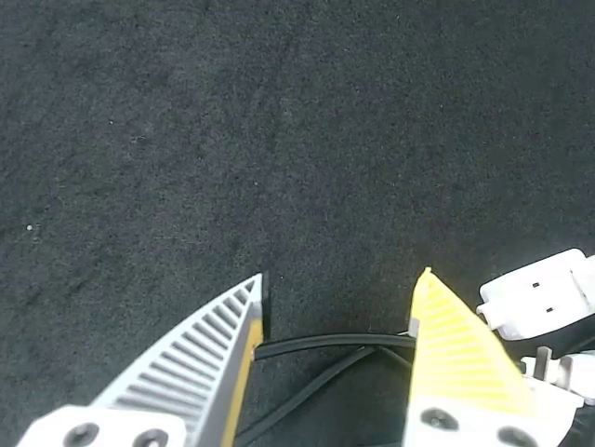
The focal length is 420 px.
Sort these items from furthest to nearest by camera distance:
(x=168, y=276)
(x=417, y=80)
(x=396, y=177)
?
1. (x=417, y=80)
2. (x=396, y=177)
3. (x=168, y=276)

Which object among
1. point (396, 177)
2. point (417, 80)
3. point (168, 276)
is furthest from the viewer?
point (417, 80)

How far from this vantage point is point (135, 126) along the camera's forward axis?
0.696 feet

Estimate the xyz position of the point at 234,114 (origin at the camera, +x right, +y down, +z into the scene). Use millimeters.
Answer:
(-28, -54, 221)

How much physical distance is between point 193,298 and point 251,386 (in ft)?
0.150

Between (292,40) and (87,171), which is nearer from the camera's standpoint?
(87,171)

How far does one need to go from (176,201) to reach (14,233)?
0.234ft

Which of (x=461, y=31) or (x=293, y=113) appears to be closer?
(x=293, y=113)

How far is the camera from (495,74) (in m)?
0.251

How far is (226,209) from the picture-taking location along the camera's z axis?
0.671 feet

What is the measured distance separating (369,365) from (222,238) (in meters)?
0.088

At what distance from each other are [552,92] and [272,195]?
0.182m

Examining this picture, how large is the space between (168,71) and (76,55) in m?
0.047

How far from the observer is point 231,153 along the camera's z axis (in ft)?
0.703

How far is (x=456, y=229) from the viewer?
0.712 ft

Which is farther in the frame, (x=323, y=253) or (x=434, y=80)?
(x=434, y=80)

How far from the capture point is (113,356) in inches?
7.05

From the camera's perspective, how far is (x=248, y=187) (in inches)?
8.25

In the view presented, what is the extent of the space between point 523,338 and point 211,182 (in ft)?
0.524

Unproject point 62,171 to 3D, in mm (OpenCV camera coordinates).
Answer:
(-106, -22, 200)

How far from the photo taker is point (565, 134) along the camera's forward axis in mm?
245

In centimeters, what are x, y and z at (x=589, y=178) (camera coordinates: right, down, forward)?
(17.0, -2.2, 23.8)

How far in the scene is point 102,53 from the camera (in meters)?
0.222
